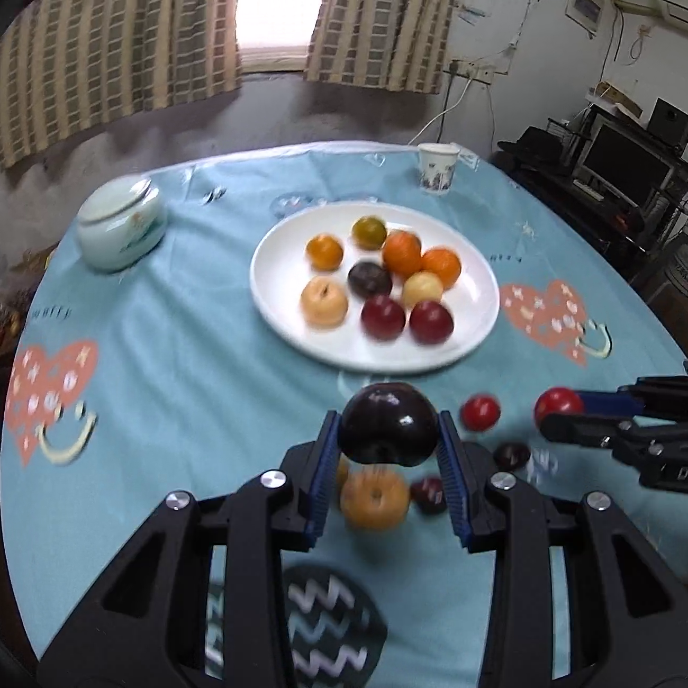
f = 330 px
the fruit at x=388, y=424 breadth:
0.033 metres
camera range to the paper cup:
0.463 metres
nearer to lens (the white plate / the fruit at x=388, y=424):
the fruit
